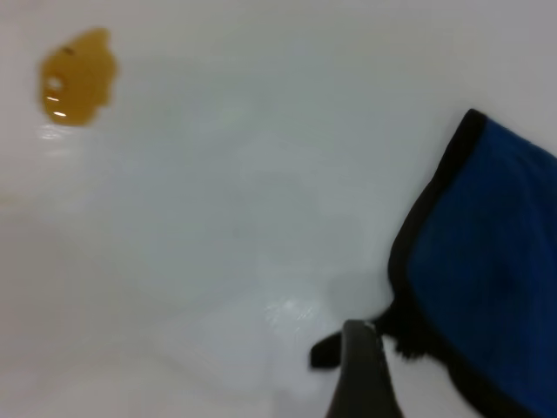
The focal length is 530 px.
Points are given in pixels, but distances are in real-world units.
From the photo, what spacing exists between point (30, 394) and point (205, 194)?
0.13 m

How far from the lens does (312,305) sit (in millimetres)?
258

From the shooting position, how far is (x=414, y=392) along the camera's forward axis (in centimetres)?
24.9

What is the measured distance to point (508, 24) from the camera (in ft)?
0.89

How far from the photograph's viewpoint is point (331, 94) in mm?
273

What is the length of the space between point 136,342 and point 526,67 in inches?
9.35

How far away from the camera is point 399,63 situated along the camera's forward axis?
0.27m

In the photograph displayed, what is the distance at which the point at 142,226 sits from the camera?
0.883ft

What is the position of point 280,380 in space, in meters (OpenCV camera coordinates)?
(0.003, 0.080, 0.254)

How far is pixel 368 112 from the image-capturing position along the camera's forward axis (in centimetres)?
27.0

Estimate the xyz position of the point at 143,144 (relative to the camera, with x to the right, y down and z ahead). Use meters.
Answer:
(-0.068, -0.036, 0.275)

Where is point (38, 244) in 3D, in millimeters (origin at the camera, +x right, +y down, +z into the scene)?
(-119, 16, 271)

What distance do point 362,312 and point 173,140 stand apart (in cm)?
12.9

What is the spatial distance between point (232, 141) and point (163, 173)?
39 mm

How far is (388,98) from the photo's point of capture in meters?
0.27

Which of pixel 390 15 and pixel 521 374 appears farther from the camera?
pixel 390 15

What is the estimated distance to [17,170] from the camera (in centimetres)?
27.7

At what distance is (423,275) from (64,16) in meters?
0.23

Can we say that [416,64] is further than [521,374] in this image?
Yes

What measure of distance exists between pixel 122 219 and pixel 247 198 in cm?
6.5
